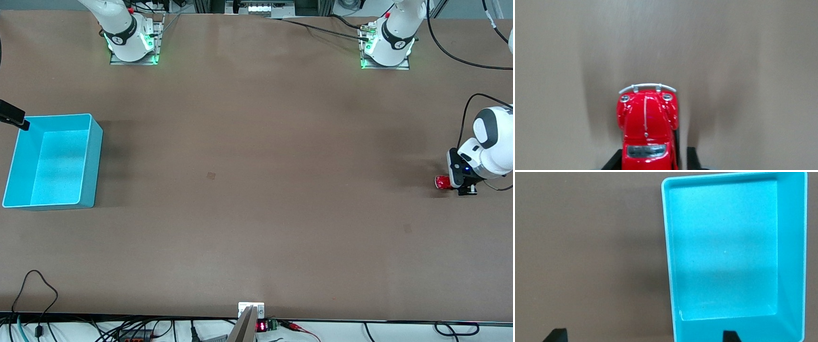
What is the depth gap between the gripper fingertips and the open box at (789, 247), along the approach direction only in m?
0.337 m
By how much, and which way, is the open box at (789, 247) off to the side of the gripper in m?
0.252 m right
